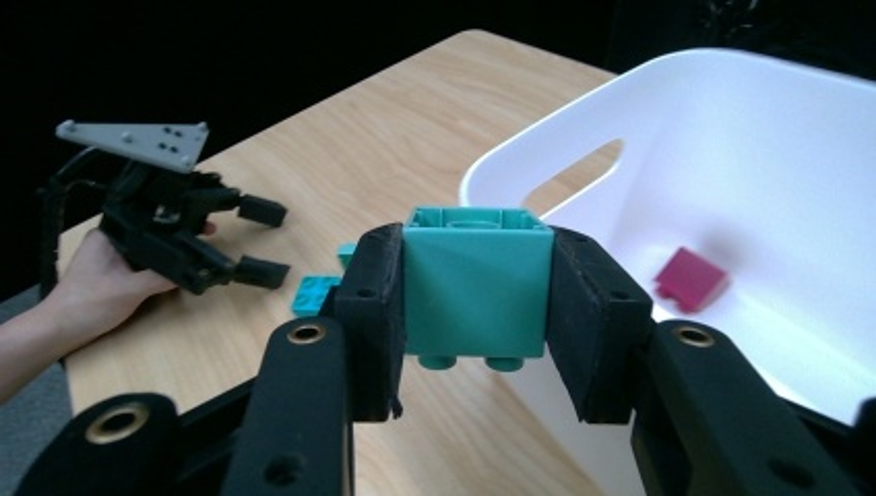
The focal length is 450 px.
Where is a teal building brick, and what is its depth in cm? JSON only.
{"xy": [476, 282], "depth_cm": 9.9}
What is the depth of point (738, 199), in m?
0.268
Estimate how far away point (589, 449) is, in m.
0.204
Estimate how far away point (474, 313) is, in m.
0.101
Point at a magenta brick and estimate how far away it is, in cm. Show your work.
Location: (693, 280)
Edge pixels: (676, 300), (705, 260)
Span in the image = √((705 − 676)² + (300 − 260)²) = 49 px
Real span ≈ 3.1 cm
Depth = focal length × real span / span in the image = 450 × 3.1 / 49 = 28.5 cm
